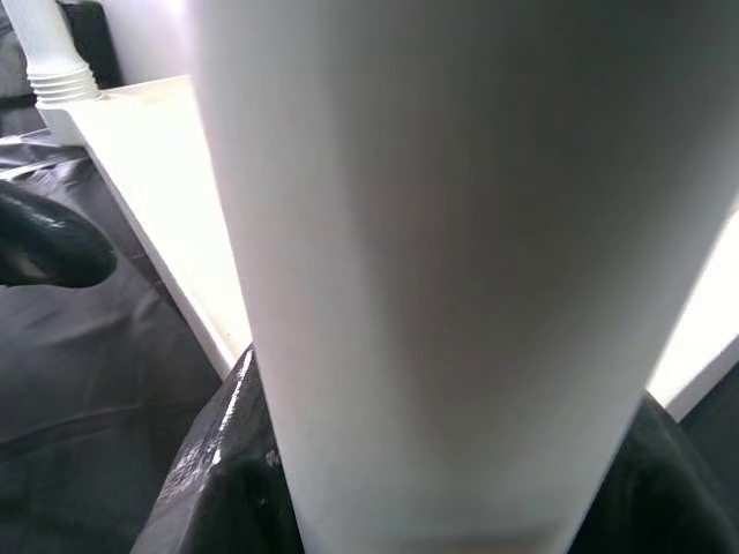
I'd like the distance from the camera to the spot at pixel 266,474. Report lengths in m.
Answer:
Somewhere near 0.06 m.
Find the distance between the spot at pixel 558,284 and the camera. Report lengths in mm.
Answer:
Depth: 49 mm.
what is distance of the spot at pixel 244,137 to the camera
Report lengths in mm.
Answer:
The camera is 50 mm from the spot at pixel 244,137.
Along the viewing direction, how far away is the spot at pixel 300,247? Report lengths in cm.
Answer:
Close to 5 cm.
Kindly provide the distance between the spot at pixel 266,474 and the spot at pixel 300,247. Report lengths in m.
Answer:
roughly 0.03 m
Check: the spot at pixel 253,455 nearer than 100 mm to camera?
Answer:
Yes.
